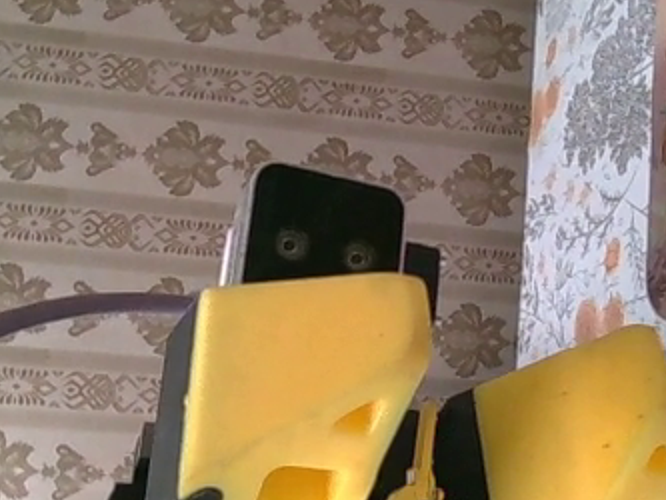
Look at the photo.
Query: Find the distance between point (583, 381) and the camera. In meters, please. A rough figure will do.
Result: 0.13 meters, roughly.
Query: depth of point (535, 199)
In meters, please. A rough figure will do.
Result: 0.62 meters or so.
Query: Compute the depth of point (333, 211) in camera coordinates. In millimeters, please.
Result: Maybe 203 millimeters.
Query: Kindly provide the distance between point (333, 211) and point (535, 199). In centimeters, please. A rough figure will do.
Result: It comes to 44 centimeters.
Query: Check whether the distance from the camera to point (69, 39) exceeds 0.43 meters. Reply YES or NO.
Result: YES
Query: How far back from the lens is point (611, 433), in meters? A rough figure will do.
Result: 0.12 meters from the camera.
